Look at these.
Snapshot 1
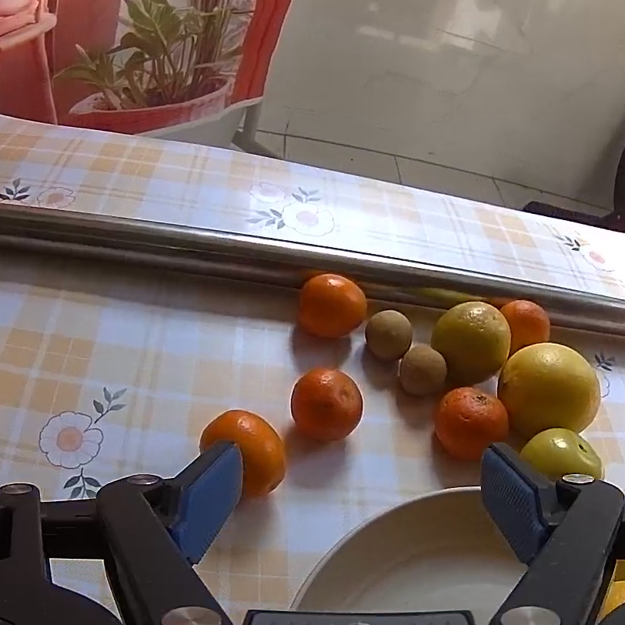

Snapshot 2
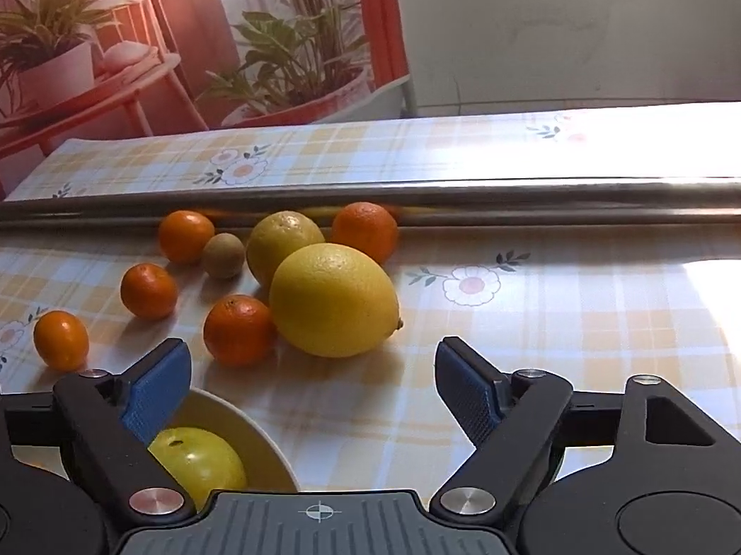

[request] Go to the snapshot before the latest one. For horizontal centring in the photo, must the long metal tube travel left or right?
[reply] right
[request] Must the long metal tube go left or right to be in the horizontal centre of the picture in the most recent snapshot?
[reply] left
